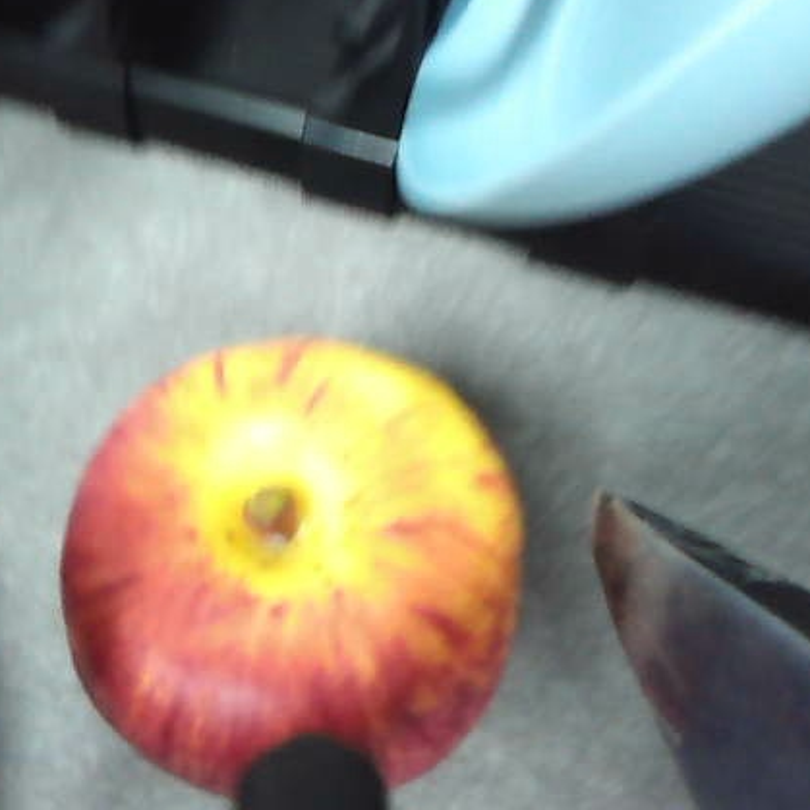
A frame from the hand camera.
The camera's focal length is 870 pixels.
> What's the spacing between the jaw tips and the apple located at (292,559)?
My estimate: 1.7 centimetres.
